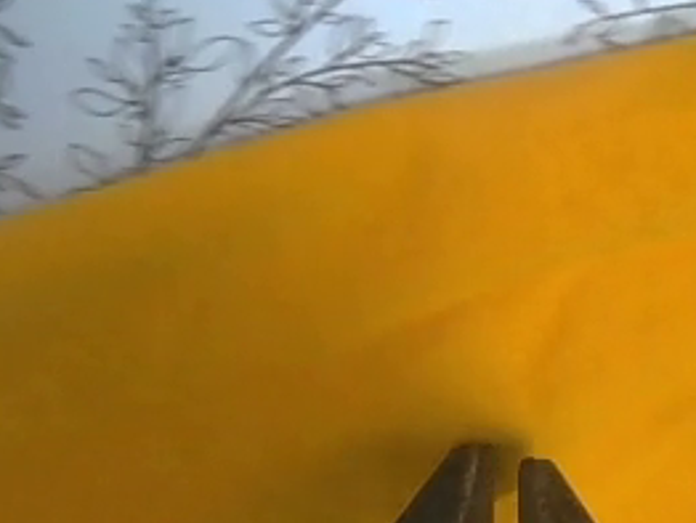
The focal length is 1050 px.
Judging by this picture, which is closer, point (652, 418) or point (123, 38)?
point (123, 38)

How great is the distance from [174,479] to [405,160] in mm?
53

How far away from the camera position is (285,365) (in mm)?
140

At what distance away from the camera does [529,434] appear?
0.15m

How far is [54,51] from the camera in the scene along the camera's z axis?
12.8cm

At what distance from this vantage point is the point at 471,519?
0.12 meters

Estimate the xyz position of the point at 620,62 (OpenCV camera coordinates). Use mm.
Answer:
(36, -26, 135)

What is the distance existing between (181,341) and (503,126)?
0.05 metres

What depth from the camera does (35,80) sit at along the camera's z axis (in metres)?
0.13

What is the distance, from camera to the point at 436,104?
0.13 m

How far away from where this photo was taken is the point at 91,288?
0.13 meters

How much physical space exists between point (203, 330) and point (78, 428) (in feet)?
0.07

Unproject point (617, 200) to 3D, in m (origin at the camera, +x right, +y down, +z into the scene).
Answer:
(0.036, -0.008, 0.138)

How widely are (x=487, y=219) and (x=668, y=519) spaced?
6.2 centimetres

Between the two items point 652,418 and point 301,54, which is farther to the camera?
point 652,418

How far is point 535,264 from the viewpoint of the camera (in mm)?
140

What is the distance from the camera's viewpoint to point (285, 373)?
140mm

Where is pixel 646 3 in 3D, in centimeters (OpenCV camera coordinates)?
(3.9, -3.4, 13.6)

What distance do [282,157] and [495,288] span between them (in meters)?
0.03

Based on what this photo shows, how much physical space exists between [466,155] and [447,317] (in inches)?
0.87
